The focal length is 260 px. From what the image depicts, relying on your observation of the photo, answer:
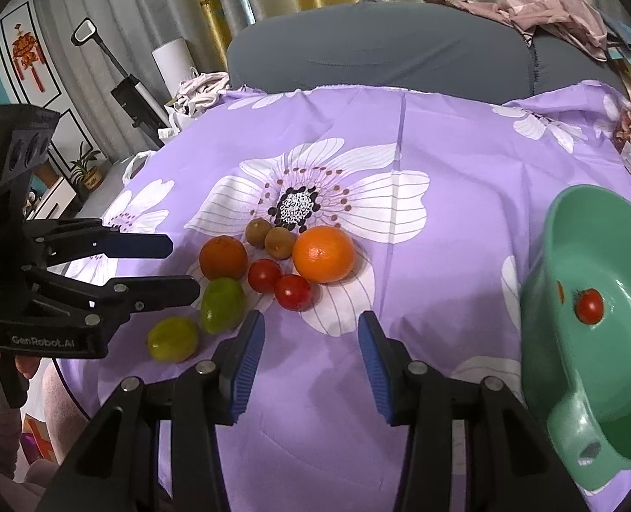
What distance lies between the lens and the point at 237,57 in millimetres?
541

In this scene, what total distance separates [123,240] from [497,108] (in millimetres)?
555

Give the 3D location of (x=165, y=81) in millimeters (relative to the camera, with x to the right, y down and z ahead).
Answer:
(-681, -791, 857)

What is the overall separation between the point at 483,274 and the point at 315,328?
0.403 feet

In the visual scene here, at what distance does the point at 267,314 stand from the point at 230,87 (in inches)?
27.35

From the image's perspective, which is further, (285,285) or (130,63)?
(130,63)

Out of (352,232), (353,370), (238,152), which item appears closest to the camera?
(353,370)

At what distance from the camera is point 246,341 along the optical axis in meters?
0.089

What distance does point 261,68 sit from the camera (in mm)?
538

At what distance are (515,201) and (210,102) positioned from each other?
0.721 meters

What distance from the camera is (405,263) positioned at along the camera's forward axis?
7.49 inches

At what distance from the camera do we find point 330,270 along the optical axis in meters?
0.181

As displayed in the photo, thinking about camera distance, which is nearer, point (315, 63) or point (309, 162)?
point (309, 162)

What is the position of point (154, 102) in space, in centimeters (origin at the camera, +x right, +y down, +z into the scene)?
(-85.0, -80.7, 101.8)

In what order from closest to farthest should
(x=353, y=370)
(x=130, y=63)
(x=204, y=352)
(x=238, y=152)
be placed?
(x=353, y=370), (x=204, y=352), (x=238, y=152), (x=130, y=63)

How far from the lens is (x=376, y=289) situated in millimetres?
186

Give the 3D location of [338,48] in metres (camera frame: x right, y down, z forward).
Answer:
(0.051, -0.458, 0.445)

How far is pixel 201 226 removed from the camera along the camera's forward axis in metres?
0.240

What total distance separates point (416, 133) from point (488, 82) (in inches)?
11.31

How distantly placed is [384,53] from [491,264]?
502mm

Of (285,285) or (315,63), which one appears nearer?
(285,285)

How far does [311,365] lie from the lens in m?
0.163

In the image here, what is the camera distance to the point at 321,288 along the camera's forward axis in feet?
0.657
